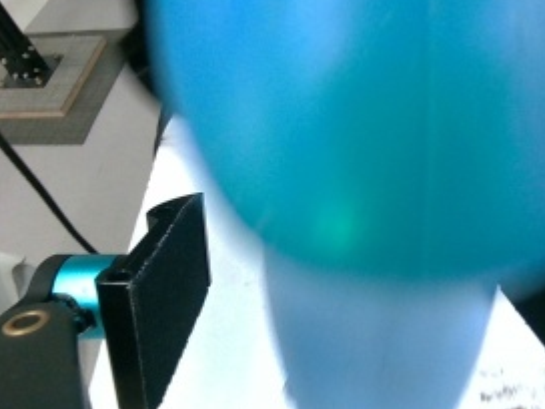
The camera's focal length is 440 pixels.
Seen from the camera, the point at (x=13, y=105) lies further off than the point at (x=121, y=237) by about 0.40 m.
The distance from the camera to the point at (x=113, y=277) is 0.07 m.
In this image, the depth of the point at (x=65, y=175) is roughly 1.32 m.
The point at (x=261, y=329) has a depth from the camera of 0.27 m.
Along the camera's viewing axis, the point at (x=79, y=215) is 1.22 m out.
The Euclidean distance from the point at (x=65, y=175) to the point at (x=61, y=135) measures 0.19 m.
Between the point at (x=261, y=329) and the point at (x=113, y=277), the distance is 0.21 m.
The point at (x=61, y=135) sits 1.44 m from the camera.
